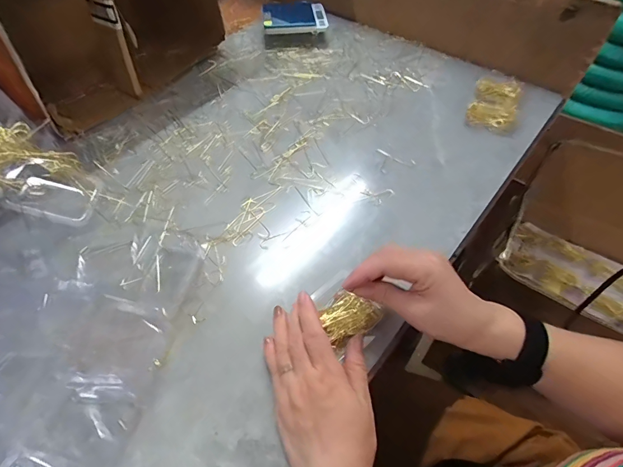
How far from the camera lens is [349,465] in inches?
10.96

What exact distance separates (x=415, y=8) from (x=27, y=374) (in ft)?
2.892

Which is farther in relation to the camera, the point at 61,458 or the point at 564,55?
the point at 564,55

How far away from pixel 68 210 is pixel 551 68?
810 mm

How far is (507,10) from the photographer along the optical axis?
2.111 feet

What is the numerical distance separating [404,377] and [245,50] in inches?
26.45

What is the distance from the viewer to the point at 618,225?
2.372 ft

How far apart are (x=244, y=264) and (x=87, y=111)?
0.426 metres

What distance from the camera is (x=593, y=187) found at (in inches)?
27.40

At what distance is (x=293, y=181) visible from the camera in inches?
20.33

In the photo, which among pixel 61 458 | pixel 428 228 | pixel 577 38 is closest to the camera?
pixel 61 458

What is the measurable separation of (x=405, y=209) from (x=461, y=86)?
319 millimetres

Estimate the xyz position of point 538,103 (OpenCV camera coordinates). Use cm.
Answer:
(37.6, -21.6, 61.9)

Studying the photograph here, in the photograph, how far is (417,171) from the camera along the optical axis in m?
0.533

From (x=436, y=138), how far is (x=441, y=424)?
40.3 cm

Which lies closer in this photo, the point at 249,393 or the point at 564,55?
the point at 249,393

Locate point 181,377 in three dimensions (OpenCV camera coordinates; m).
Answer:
(-0.124, 0.137, 0.355)

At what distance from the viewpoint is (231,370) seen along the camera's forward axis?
36.0 centimetres

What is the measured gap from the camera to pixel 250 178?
51.8cm

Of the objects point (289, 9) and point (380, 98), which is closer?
point (380, 98)

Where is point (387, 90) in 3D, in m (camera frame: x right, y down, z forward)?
(0.137, -0.255, 0.667)

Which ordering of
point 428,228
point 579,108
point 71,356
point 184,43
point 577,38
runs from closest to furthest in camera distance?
point 71,356 < point 428,228 < point 577,38 < point 184,43 < point 579,108

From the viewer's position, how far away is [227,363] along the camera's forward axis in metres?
0.364
